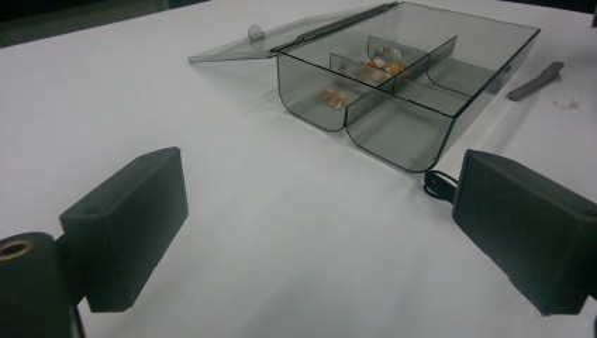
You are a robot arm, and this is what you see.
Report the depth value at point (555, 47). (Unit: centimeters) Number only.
34.2
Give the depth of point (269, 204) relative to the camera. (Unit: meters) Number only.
0.164
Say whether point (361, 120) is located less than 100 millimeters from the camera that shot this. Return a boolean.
False
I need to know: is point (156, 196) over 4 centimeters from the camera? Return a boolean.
True
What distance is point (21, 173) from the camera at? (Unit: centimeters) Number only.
17.8
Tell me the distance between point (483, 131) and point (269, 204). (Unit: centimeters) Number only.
16.4
